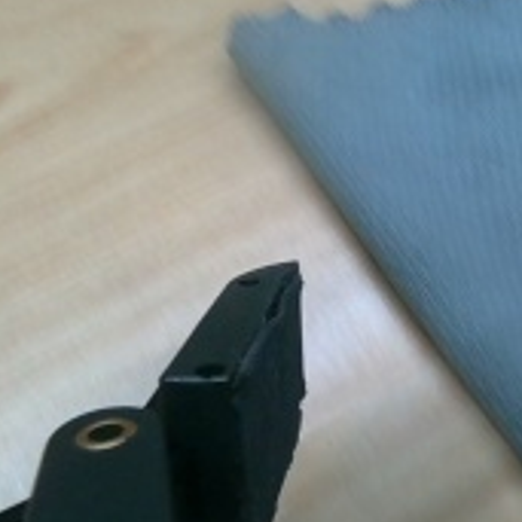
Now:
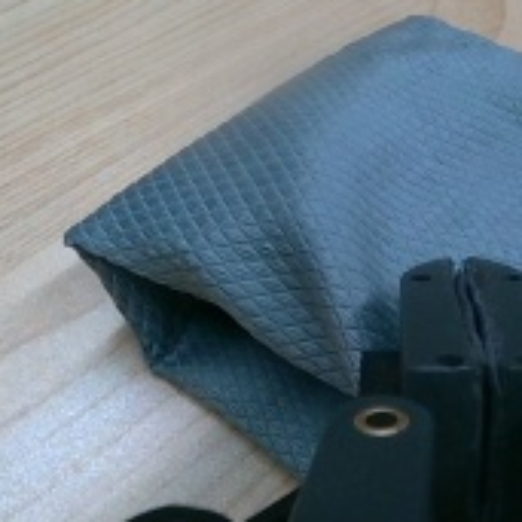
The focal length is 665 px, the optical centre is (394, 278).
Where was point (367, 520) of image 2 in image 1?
on the gripper
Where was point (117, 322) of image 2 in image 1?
[440, 387]
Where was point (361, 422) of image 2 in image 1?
on the gripper
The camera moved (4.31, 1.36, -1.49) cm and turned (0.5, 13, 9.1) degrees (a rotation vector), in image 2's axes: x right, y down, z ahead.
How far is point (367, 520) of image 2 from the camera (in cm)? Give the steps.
Same point in image 1: it moves with the camera, so can't triangulate
Depth by eye ≈ 5.7 cm
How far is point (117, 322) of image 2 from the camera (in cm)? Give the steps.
Same point in image 1: (440, 387)
Lens distortion: small
With the camera's turn undone = (440, 387) rotated by (-0.5, -13, -9.1) degrees = (306, 397)
Parallax in x = 306 - 117 = 189 px
Pixels from centre = 306 - 394 = -88 px
Depth = (focal length · move right - pixels from centre · move ahead) / parallax = (665 · 4.31 - (-88) · (-1.49)) / 189 = (2866.15 - 131.12) / 189 = 2735.03 / 189 = 14.5 cm
